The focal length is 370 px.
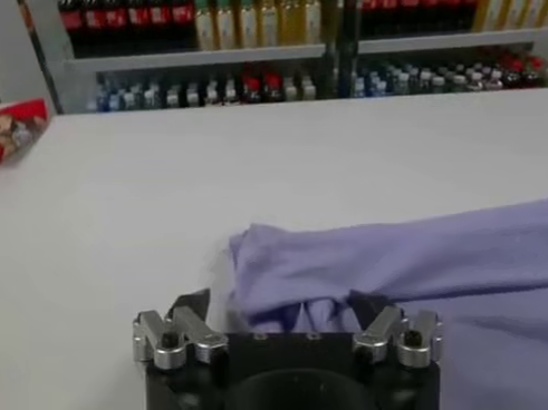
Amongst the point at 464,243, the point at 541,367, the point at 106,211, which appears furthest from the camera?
the point at 106,211

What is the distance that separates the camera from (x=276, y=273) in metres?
0.27

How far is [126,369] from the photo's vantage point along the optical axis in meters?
0.22

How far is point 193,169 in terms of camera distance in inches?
16.18

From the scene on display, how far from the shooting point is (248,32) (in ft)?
4.09

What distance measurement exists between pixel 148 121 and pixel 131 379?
40.0 centimetres

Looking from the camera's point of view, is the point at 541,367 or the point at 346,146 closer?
the point at 541,367

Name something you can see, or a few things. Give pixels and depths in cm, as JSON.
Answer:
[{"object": "shirt", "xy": [435, 262], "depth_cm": 27.7}]

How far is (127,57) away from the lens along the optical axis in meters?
1.21

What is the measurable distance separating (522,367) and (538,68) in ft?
5.22

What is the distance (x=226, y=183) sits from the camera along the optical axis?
0.39 metres

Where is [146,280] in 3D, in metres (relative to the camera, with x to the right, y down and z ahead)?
(-0.097, 0.057, 0.275)

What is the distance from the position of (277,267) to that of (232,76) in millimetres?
1358

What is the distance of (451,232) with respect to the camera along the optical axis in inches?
11.95

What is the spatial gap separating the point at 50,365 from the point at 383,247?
0.24 m

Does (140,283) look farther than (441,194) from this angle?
No

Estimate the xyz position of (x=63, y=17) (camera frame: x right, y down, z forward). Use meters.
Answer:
(-0.684, -0.608, 1.160)

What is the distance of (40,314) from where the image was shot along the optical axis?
0.25 meters
